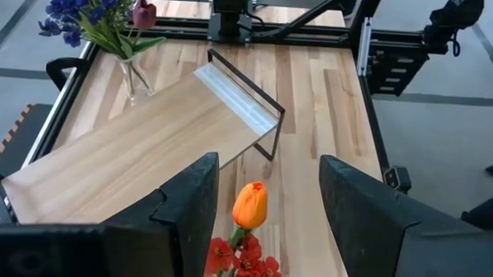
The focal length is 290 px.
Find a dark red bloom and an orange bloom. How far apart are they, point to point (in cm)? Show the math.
Dark red bloom: at (145, 9), depth ≈ 43.1 cm
Orange bloom: at (250, 206), depth ≈ 26.8 cm
Difference across the image ≈ 29.1 cm
Depth difference = 43.1 − 26.8 = 16.3 cm
Total distance = √(difference across the image² + depth difference²) = √(29.1² + 16.3²) = 33.4 cm
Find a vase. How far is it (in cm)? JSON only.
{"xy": [141, 90], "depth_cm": 72.4}
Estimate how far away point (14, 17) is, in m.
2.126
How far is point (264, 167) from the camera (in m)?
0.625
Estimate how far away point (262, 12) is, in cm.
92.5
